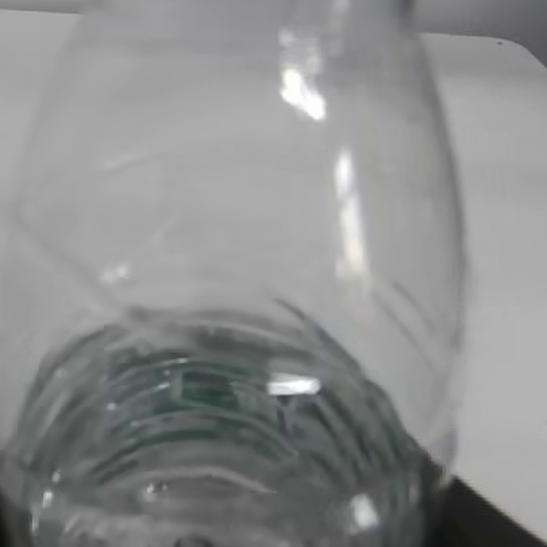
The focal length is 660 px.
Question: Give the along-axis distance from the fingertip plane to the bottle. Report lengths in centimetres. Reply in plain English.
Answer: Moving straight along its axis, the tool tip reaches the level of the bottle after 15.2 cm.

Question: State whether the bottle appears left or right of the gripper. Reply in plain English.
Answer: Relative to my fingers, the bottle is on my right.

